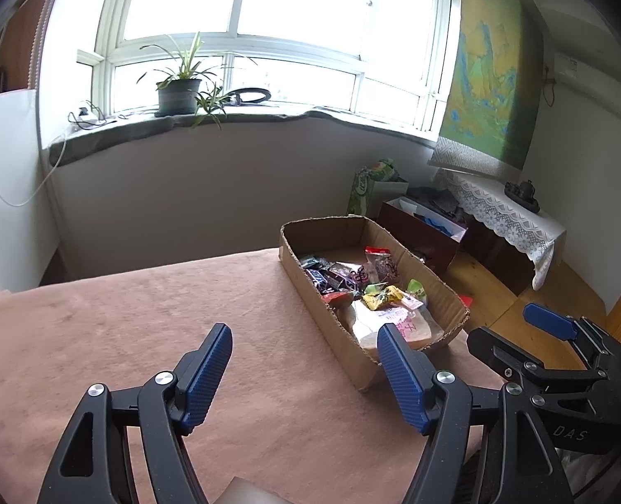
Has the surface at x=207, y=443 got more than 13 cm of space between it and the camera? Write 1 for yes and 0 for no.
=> 1
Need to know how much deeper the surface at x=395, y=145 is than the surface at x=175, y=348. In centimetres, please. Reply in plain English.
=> 71.1 cm farther.
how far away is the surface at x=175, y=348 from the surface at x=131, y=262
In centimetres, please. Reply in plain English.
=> ~66.2 cm
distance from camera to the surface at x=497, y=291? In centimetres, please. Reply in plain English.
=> Around 85.3 cm.
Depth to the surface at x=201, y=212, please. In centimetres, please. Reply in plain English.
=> The camera is 76.0 cm from the surface at x=201, y=212.
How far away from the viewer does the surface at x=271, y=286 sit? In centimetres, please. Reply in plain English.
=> 36.0 cm from the camera.
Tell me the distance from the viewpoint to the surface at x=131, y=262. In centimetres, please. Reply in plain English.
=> It's about 71.9 cm away.
